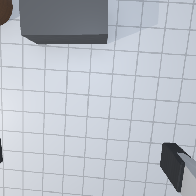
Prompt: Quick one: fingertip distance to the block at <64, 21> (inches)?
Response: About 6 in.

